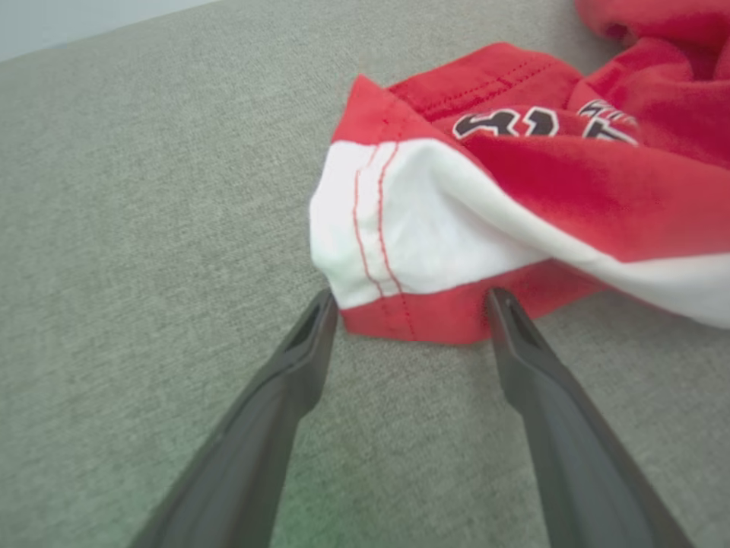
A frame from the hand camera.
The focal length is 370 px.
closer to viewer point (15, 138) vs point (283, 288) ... Point (283, 288).
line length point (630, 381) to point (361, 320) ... 3.2 in.
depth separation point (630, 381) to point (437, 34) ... 3.9 in.
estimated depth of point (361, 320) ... 4.1 in.
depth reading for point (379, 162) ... 3.4 in.
